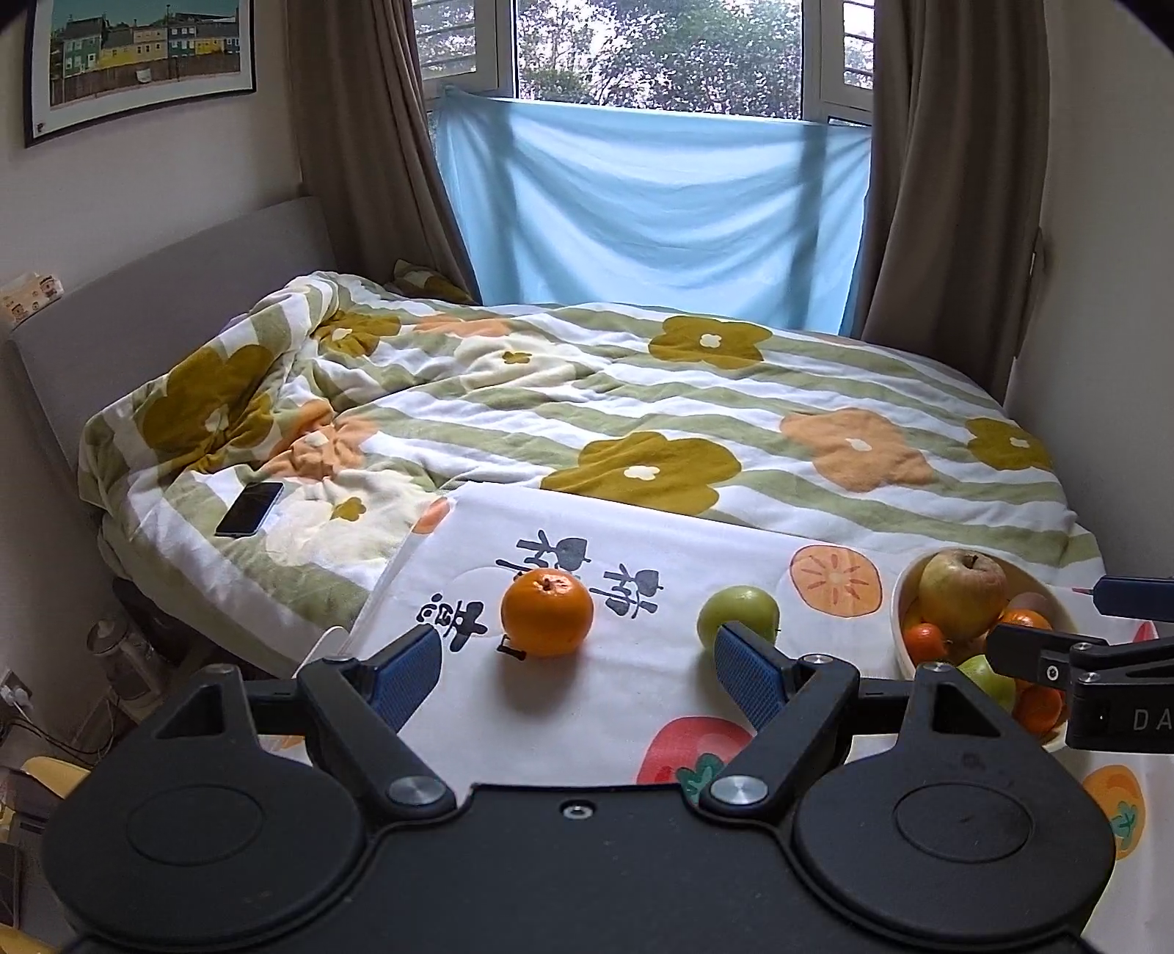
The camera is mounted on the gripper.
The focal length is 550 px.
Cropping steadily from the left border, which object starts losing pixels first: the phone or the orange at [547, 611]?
the phone
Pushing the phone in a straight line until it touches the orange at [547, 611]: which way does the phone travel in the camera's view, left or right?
right
